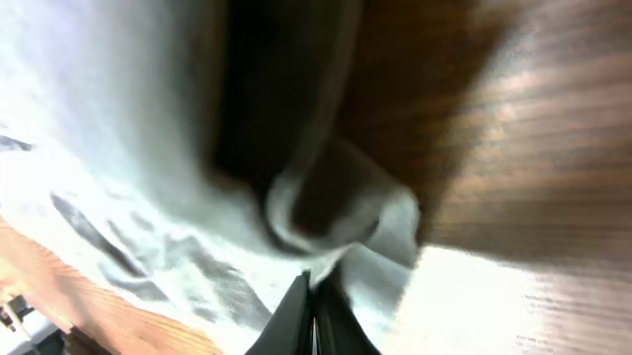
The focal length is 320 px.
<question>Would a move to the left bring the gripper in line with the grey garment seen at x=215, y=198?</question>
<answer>Yes.</answer>
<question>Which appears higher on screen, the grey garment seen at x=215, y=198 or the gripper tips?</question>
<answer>The grey garment seen at x=215, y=198.</answer>
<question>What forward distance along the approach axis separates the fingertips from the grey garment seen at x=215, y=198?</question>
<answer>34 mm.</answer>
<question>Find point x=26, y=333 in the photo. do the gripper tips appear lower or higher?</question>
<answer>Higher.</answer>
